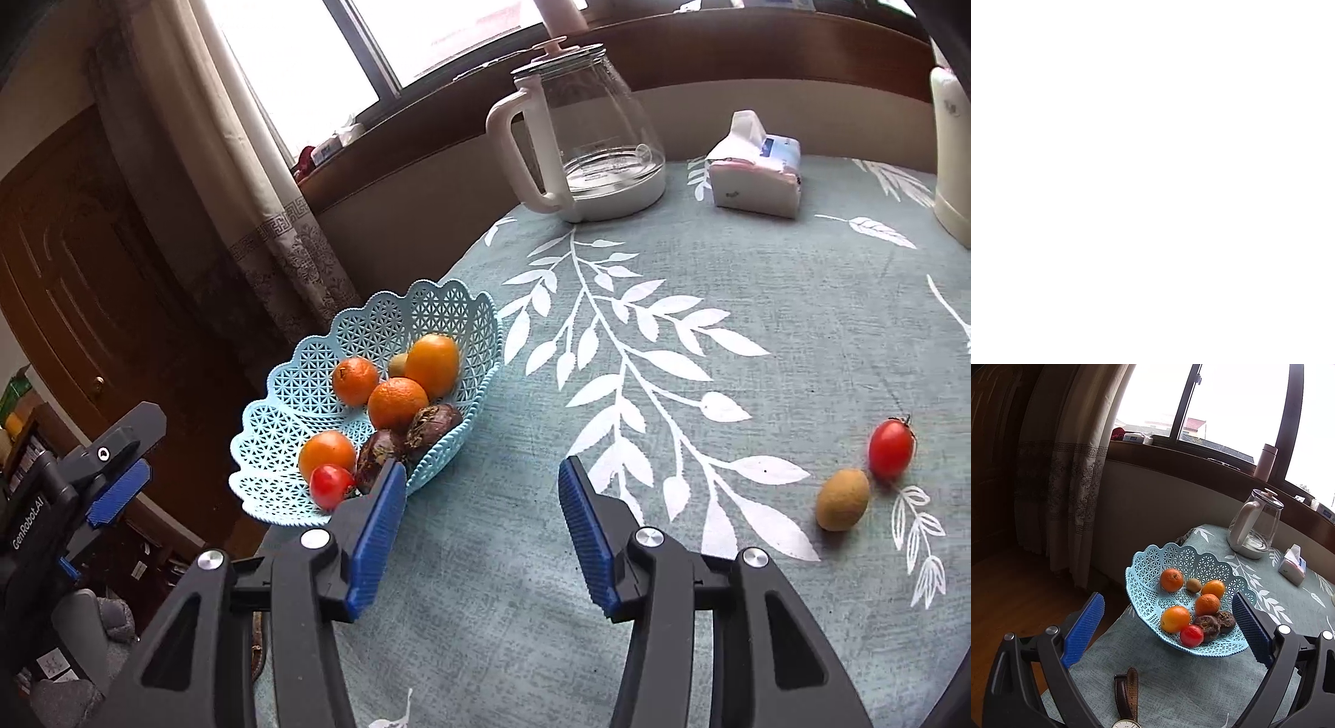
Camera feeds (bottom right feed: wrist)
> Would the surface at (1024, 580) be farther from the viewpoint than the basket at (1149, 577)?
yes
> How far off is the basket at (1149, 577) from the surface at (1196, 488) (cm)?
about 53.8 centimetres
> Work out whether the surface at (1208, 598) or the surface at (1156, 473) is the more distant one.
the surface at (1156, 473)
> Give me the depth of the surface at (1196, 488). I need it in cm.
about 69.0 centimetres
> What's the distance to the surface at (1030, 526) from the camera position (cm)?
about 110.9 centimetres
